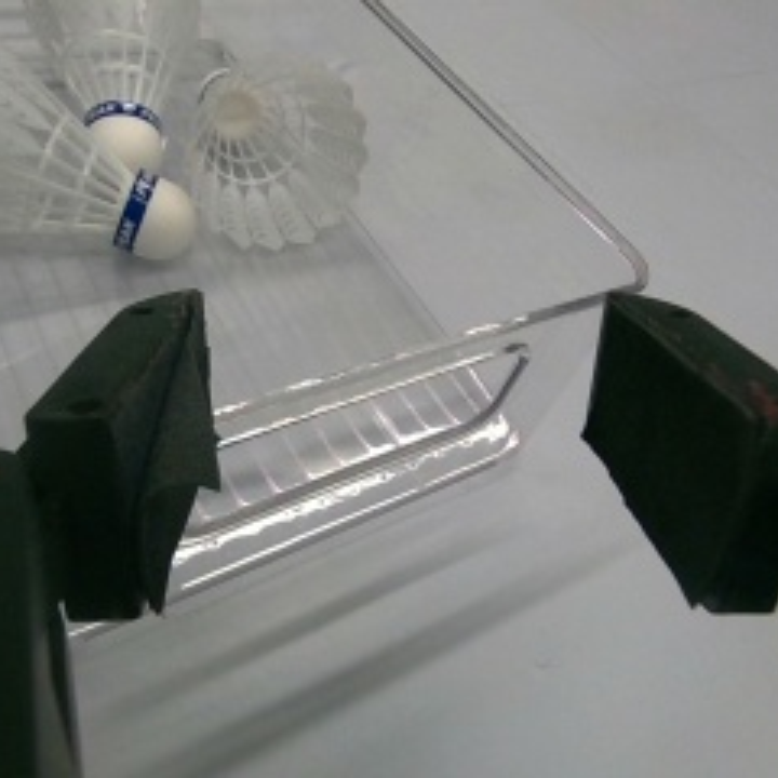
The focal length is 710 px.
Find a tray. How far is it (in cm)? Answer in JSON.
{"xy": [403, 332], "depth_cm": 24.4}
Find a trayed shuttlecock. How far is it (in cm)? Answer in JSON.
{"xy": [115, 40], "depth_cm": 23.8}
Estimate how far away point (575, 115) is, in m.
0.377
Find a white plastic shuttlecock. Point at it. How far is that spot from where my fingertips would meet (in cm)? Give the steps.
Where the fingertips would meet: at (398, 359), depth ≈ 10.8 cm
White plastic shuttlecock: at (277, 150), depth ≈ 26.3 cm
Forward = object depth - fingertip depth = 26.3 - 10.8 = 15.5 cm
Right of the fingertips ≈ -3.9 cm
Down from the fingertips ≈ -8.5 cm
Total distance = √(forward² + right² + down²) = √(15.5² + (-3.9)² + (-8.5)²) = 18.1 cm
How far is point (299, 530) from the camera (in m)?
0.189
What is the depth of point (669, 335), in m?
0.094
